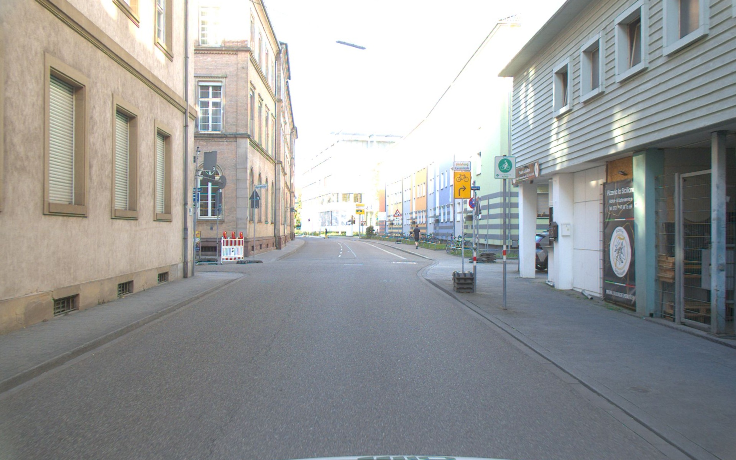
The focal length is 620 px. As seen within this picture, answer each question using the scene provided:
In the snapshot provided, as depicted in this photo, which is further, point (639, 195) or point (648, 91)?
point (639, 195)

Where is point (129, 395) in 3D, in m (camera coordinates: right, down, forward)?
(-2.57, 1.69, 6.49)

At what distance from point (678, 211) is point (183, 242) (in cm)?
1304

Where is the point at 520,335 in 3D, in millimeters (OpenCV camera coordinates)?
(2306, 1634, 9729)

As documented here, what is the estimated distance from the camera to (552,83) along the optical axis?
16363 millimetres

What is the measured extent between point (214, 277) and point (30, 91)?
12.2 meters

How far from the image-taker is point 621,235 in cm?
1300

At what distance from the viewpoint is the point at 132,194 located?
45.8 feet

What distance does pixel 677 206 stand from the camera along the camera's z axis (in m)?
11.3

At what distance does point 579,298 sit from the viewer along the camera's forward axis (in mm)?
14735

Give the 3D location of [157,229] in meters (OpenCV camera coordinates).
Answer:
(-5.42, 0.09, 15.51)

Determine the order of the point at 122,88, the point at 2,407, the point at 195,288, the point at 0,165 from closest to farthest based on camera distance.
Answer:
the point at 2,407, the point at 0,165, the point at 122,88, the point at 195,288

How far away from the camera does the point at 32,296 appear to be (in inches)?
357

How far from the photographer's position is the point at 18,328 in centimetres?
864

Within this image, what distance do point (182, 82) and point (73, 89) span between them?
7.74 m

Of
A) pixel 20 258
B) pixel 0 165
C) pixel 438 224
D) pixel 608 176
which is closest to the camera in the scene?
pixel 0 165

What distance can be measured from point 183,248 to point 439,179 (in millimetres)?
40172

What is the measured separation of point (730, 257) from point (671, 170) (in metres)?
2.48

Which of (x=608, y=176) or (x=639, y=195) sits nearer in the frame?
(x=639, y=195)

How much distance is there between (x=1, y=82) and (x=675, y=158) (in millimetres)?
11112

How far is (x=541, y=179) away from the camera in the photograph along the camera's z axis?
17.8 metres

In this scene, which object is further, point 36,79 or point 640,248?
point 640,248

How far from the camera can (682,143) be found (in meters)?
10.5
